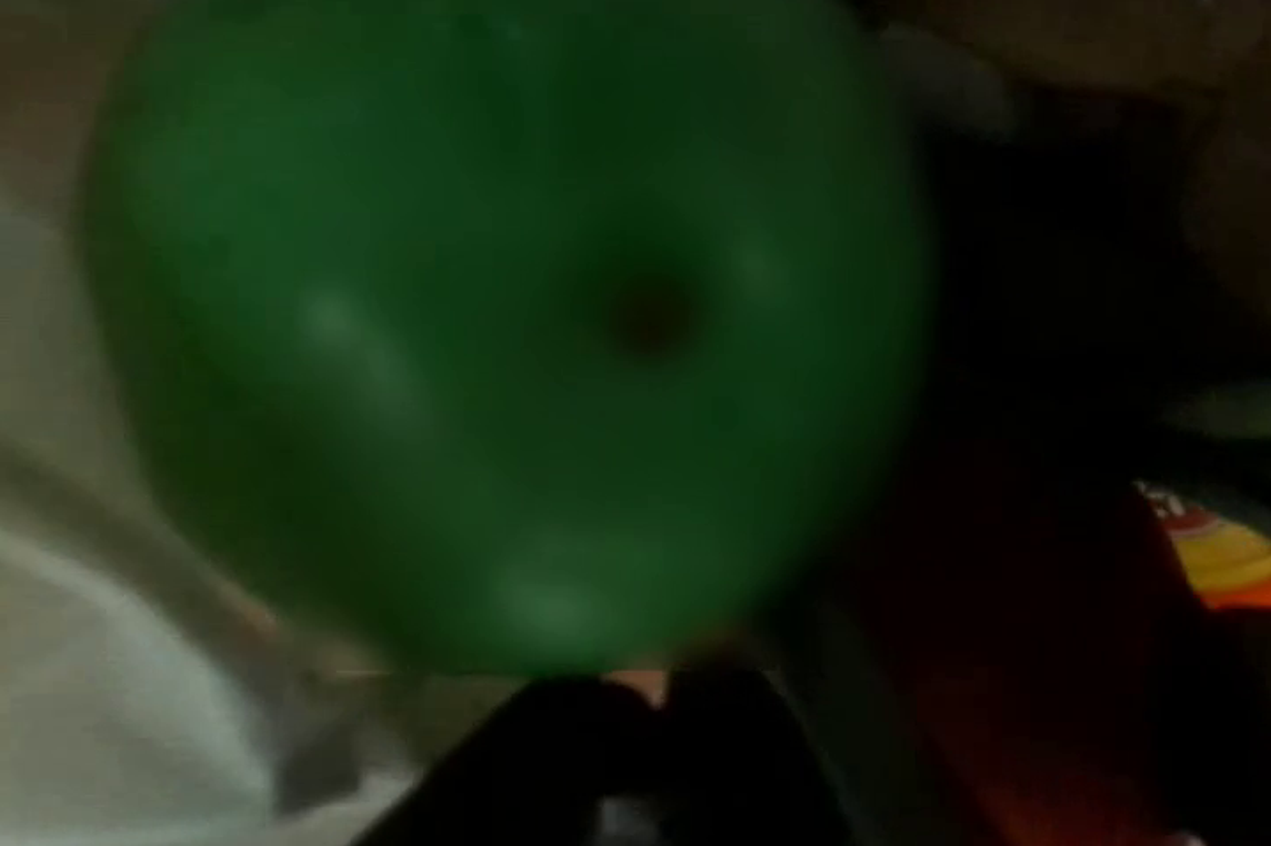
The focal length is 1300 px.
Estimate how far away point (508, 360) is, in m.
0.105
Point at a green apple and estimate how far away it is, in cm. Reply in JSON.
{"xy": [507, 266], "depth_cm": 10.4}
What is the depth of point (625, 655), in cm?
11.6
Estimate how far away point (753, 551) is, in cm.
11.5
